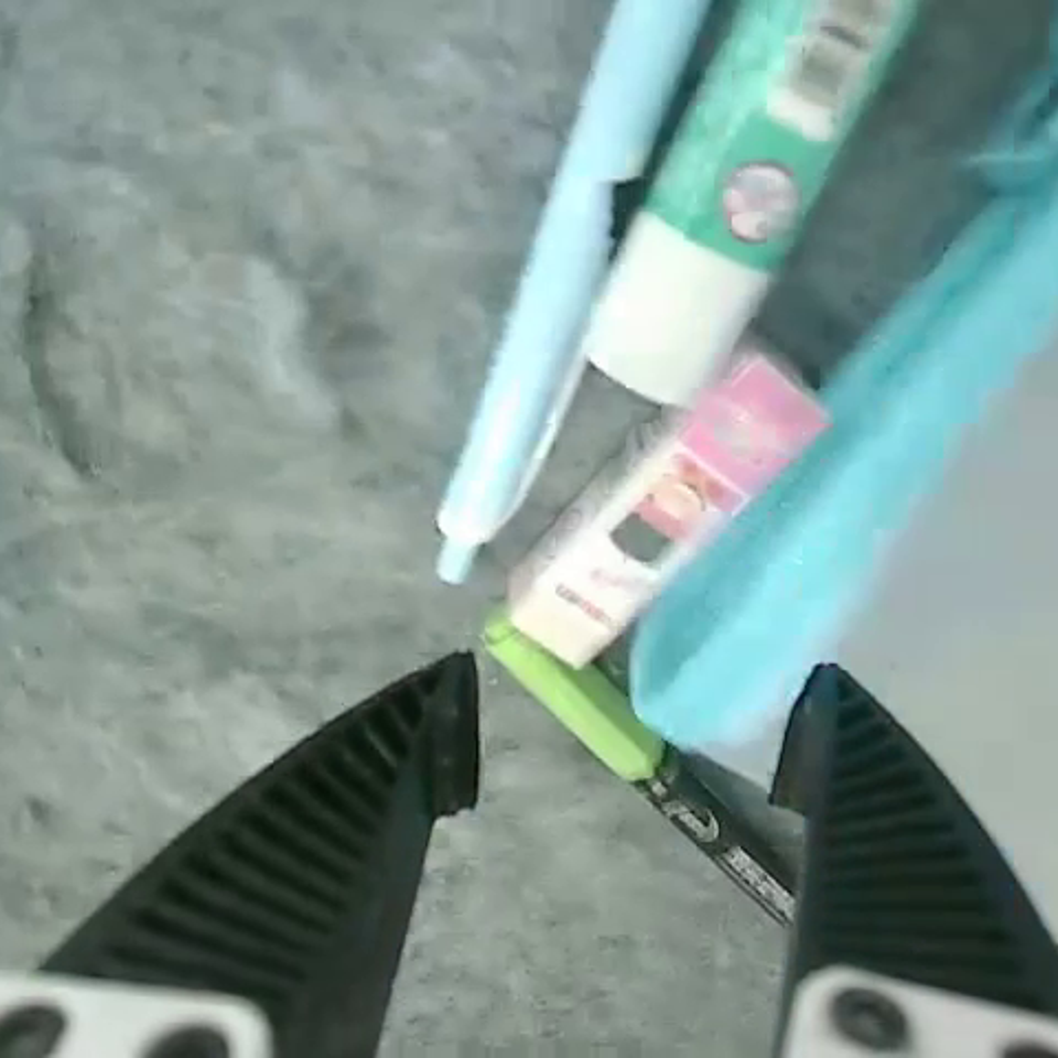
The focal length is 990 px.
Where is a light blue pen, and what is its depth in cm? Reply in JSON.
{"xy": [554, 289], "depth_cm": 14.4}
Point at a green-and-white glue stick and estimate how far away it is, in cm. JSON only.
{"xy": [741, 179], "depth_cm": 12.7}
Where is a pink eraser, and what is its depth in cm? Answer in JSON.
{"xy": [664, 508], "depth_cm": 15.1}
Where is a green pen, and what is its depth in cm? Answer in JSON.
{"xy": [576, 695], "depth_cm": 17.2}
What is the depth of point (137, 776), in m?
0.195
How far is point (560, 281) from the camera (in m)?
0.143
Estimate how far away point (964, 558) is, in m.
0.169
